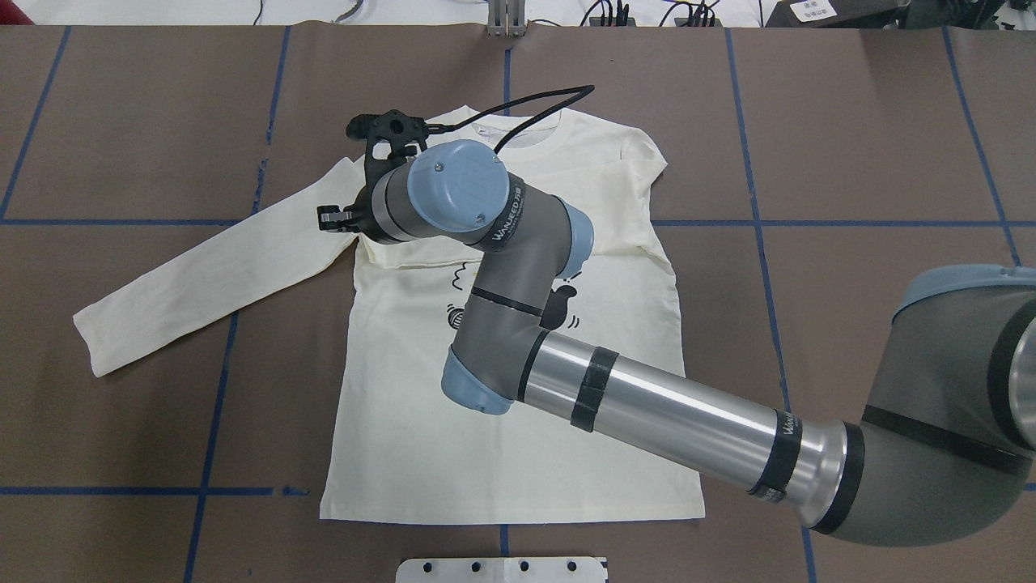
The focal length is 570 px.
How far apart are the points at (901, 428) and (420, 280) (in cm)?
62.2
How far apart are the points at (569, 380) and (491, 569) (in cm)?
34.4
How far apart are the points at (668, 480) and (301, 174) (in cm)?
73.6
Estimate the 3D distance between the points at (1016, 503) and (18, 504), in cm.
108.1
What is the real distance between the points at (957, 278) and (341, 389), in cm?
70.9
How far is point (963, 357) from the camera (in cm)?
42.2
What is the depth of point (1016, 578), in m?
0.730
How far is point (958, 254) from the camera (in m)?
0.891
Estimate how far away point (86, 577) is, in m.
0.710
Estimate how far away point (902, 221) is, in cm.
90.5
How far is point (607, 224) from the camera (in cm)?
88.6
